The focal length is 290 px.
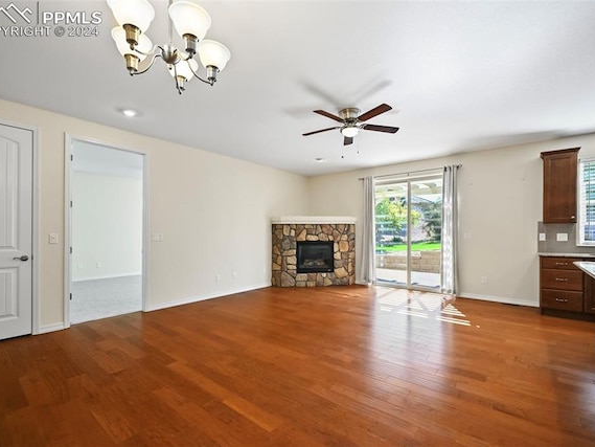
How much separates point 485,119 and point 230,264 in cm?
468

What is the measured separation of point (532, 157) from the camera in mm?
4428

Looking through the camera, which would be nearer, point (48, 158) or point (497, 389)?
point (497, 389)

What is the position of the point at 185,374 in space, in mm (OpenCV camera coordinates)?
(-943, 1274, 2445)

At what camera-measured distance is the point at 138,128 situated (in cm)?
407

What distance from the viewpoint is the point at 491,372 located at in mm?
2387

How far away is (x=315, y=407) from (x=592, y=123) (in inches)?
190

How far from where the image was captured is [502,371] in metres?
2.40

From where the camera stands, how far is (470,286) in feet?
16.5

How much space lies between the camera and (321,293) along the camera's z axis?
5.51 metres

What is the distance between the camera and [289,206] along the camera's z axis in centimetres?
695

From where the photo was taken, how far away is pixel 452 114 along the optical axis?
3.38 metres

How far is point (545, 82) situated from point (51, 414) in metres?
4.76

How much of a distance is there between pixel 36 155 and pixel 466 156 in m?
6.36

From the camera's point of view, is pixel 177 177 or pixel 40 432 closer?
pixel 40 432

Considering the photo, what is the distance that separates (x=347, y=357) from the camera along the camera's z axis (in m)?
2.71

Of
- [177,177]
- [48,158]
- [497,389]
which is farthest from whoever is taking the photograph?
[177,177]

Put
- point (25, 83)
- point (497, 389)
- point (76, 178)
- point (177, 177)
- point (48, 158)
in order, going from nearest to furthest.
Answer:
point (497, 389), point (25, 83), point (48, 158), point (177, 177), point (76, 178)

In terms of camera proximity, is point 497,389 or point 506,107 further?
point 506,107

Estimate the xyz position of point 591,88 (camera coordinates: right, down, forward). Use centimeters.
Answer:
(288, -132, 271)

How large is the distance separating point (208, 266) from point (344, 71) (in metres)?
3.95

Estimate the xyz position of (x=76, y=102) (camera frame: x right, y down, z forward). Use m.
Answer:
(-2.44, -1.35, 3.24)

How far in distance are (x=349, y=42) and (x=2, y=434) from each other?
3382 millimetres
